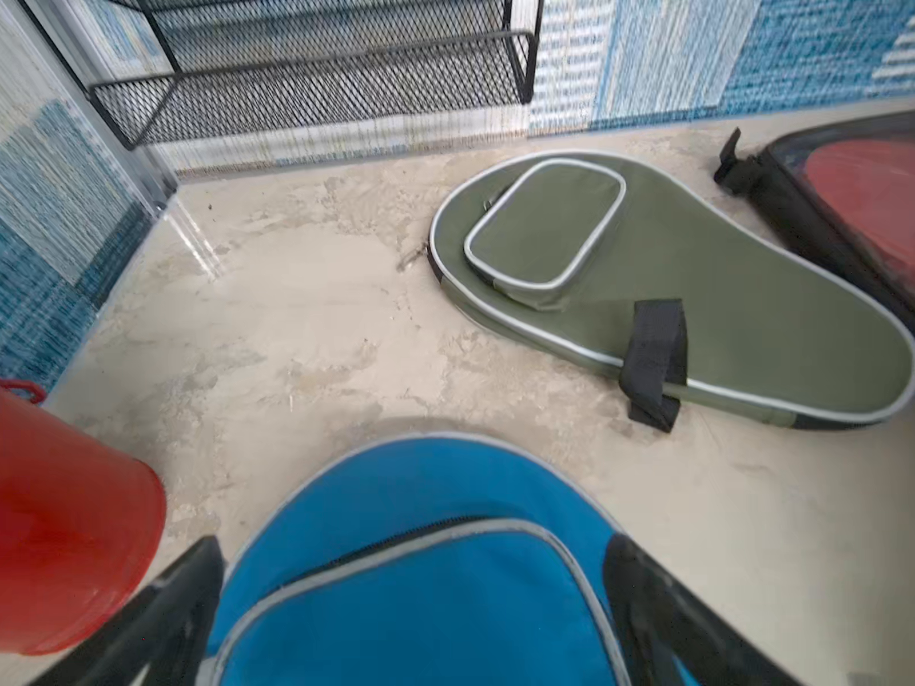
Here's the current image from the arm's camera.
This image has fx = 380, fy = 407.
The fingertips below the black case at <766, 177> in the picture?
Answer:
Yes.
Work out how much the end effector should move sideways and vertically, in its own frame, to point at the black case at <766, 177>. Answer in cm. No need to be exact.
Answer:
Move the gripper 27 cm right and 6 cm up.
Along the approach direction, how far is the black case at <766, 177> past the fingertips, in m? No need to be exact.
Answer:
0.24 m forward.
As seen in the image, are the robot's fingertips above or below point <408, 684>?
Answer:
The robot's fingertips appear above point <408, 684> in the image.
